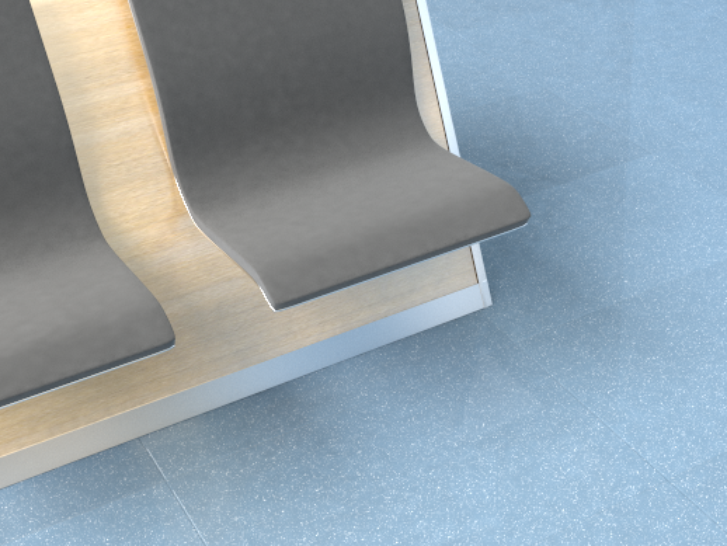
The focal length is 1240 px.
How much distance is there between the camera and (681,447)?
218 cm

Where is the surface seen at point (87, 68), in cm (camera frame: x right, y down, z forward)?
(-47, -35, 222)

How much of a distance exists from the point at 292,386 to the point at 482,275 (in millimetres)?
468

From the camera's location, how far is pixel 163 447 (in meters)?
2.31

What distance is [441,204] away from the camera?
7.09 ft

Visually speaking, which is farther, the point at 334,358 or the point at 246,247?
the point at 334,358

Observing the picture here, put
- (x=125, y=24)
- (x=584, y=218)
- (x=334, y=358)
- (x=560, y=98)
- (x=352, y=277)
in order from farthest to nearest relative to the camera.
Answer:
(x=560, y=98)
(x=584, y=218)
(x=334, y=358)
(x=125, y=24)
(x=352, y=277)

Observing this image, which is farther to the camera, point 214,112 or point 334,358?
point 334,358

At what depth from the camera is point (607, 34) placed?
3797 mm

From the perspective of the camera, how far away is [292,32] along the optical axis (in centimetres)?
229

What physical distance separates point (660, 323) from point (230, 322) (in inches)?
34.0

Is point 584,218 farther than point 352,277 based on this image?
Yes

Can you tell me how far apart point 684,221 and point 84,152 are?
137 cm

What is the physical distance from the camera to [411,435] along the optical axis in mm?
2278

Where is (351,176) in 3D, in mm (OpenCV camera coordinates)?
(-21, -179, 2327)

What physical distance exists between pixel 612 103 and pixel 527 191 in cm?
54

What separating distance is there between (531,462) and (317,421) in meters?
0.41

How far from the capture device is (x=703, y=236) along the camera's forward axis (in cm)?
278

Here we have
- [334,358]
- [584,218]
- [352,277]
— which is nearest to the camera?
[352,277]

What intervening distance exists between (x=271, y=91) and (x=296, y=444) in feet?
2.11

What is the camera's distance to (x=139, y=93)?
7.43 feet

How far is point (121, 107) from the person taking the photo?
225 centimetres

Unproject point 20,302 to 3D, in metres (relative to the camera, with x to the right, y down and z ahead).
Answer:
(-0.54, 0.05, 2.03)
